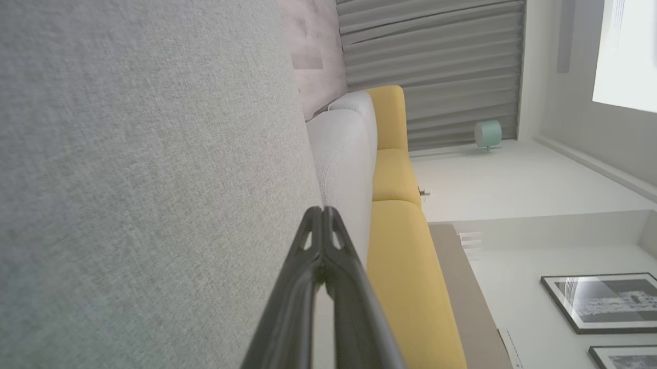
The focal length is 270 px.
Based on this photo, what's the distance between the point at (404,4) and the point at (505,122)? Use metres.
Straight line: 1.875 metres.

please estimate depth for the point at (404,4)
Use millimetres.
Close to 3061 millimetres.

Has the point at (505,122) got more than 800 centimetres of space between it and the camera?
no

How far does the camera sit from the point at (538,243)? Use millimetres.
It's about 1886 millimetres away.

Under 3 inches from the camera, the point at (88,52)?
no

